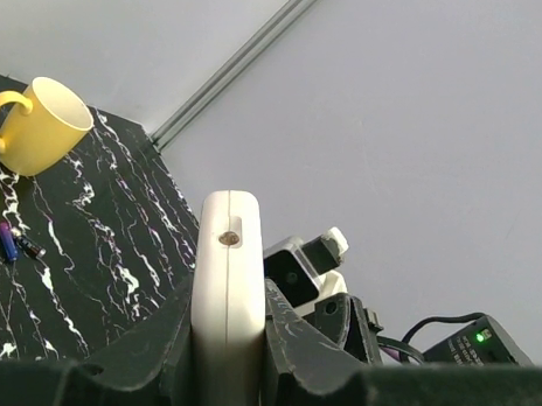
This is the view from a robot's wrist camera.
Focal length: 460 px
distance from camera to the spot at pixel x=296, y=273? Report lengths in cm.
30.4
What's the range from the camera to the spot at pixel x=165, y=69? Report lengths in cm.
83.7
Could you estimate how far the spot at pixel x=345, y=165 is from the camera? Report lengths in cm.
82.4
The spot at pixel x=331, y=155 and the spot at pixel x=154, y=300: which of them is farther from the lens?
spot at pixel x=331, y=155
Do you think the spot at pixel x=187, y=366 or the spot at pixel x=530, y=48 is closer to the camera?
spot at pixel x=187, y=366
